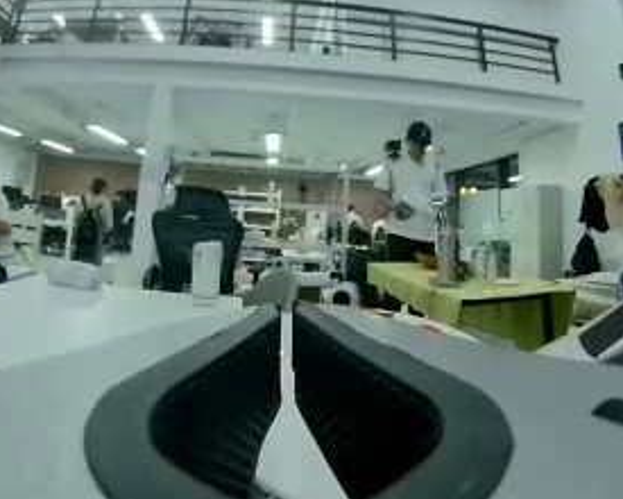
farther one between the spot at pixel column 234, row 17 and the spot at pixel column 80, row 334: spot at pixel column 234, row 17
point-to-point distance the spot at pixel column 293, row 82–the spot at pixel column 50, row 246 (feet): 20.3
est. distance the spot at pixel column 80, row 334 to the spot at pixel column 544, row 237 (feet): 18.7
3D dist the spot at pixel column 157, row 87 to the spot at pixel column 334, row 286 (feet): 9.6
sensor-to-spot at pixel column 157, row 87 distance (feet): 10.9
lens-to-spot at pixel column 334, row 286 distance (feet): 11.8
